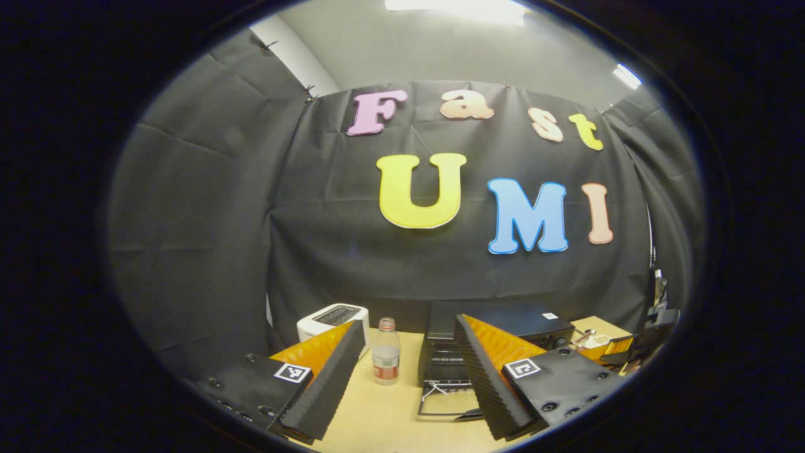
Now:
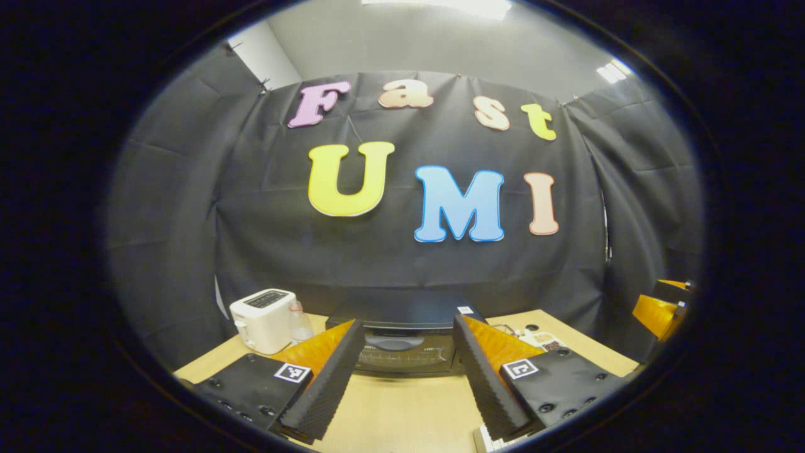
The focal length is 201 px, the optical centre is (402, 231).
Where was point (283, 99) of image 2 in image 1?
[336, 106]
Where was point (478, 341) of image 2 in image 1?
on the gripper
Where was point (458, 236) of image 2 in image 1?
[528, 248]
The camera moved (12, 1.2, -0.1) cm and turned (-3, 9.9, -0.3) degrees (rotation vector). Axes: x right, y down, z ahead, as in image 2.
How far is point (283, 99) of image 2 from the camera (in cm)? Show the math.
Same point in image 1: (336, 106)
Lens distortion: too large to triangulate
Depth ≈ 54.8 cm
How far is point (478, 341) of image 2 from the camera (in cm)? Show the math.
Same point in image 1: it moves with the camera, so can't triangulate
Depth ≈ 9.2 cm
